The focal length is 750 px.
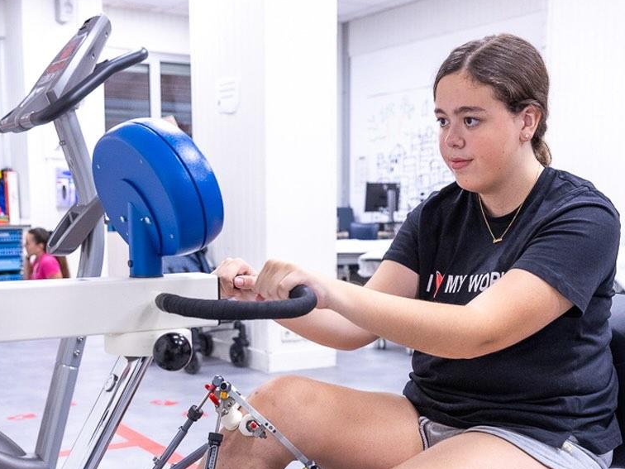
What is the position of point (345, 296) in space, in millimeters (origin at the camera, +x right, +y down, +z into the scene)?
(46, 84, 1011)

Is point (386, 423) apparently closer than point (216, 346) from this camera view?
Yes

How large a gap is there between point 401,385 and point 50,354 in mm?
2317

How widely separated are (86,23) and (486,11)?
6481 millimetres

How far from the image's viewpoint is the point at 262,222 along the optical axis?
13.3 ft

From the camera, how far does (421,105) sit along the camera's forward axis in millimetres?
7961

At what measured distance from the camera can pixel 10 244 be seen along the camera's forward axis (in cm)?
683

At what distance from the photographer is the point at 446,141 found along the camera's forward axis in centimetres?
124

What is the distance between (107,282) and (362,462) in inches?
23.6

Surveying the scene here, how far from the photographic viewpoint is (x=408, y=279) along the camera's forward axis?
1.45 meters

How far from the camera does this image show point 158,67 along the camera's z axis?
818cm

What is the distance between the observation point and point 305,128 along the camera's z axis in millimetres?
4127

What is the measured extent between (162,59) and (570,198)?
754 cm

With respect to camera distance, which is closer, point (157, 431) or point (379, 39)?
point (157, 431)

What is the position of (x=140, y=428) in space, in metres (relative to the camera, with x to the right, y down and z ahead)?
(-0.70, 0.79, 3.09)

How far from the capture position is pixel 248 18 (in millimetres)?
4094

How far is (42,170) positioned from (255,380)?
3887 mm

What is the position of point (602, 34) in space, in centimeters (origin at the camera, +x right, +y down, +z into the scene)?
(212, -146, 536)

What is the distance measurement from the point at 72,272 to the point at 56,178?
1102mm

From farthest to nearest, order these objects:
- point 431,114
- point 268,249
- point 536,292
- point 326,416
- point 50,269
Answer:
point 431,114, point 50,269, point 268,249, point 326,416, point 536,292

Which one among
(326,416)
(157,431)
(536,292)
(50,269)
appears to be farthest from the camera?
(50,269)

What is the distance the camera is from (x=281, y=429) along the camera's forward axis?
50.5 inches
